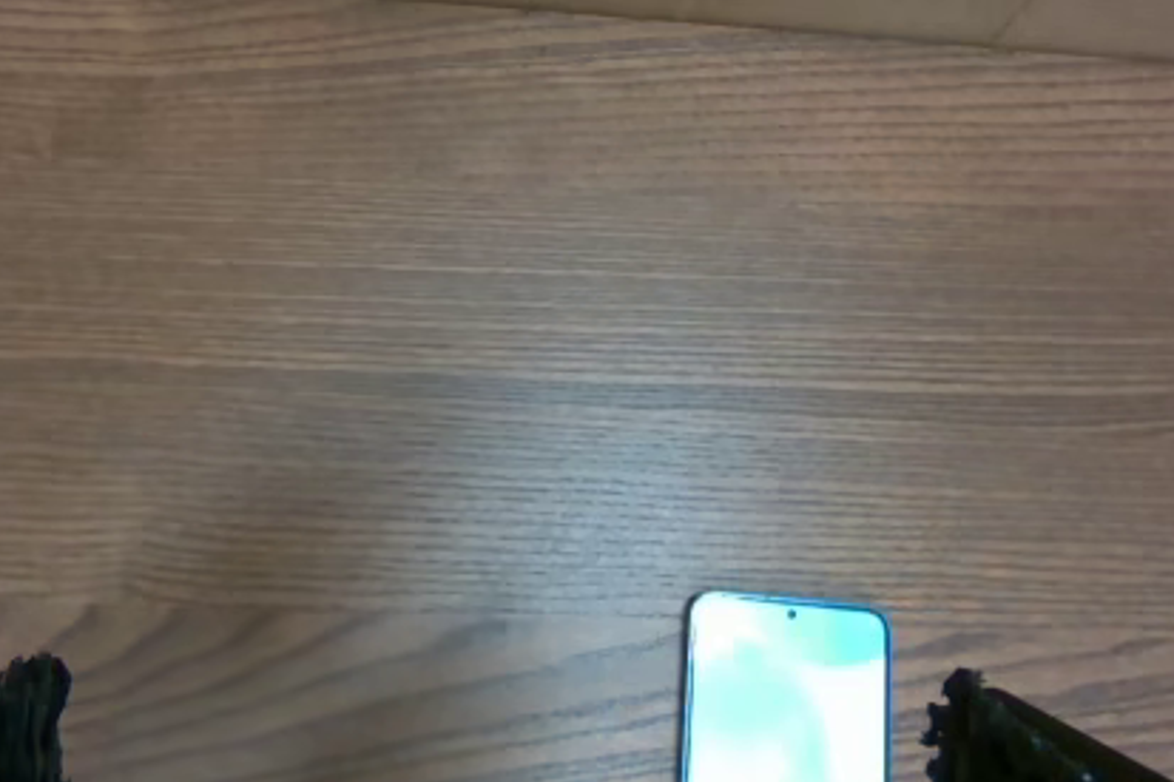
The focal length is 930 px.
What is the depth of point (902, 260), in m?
0.385
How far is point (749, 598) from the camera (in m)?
0.343
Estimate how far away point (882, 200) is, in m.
0.391
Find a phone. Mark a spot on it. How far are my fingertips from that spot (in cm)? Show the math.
Where the fingertips would meet: at (499, 727), depth ~ 9.5 cm
Phone: at (785, 678), depth ~ 33.7 cm
Forward = object depth - fingertip depth = 33.7 - 9.5 = 24.2 cm
Right of the fingertips ~ 10.2 cm
Down from the fingertips ~ 6.8 cm
Straight-line distance = sqrt(forward**2 + right**2 + down**2) = sqrt(24.2**2 + 10.2**2 + 6.8**2) = 27.1 cm
